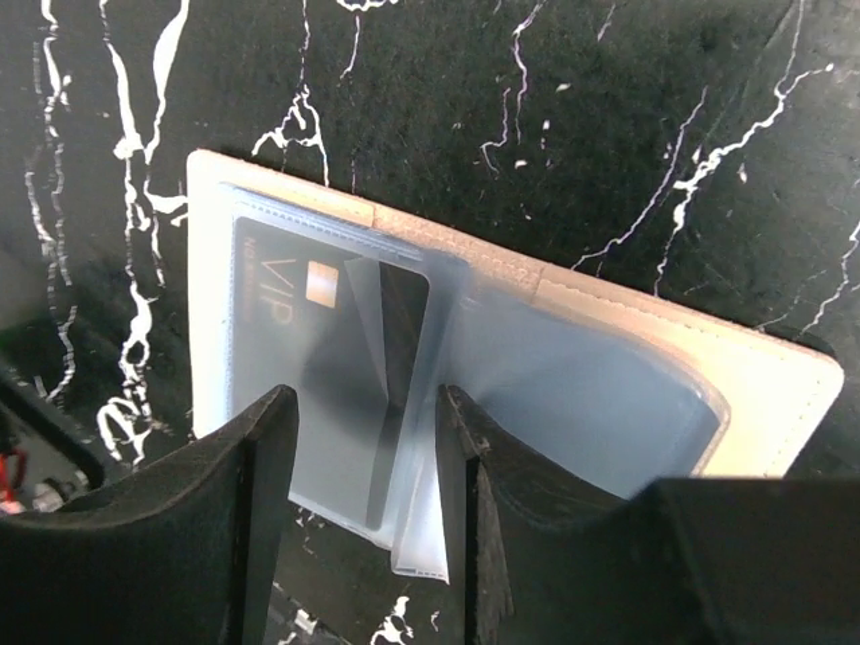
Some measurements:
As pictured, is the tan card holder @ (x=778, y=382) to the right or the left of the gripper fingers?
right
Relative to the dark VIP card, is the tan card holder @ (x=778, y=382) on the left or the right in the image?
right
